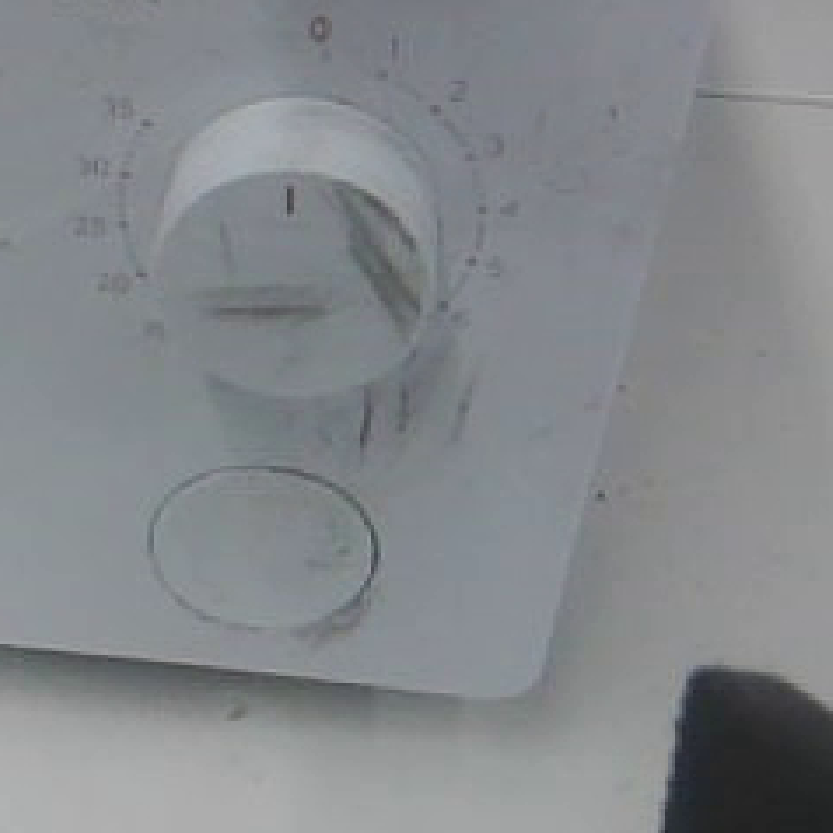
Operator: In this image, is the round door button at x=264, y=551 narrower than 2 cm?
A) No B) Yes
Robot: A
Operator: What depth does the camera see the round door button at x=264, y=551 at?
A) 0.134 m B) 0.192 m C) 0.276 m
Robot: C
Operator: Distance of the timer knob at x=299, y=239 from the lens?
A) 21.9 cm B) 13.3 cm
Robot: A
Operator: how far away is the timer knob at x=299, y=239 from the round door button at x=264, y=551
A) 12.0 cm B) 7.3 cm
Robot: B
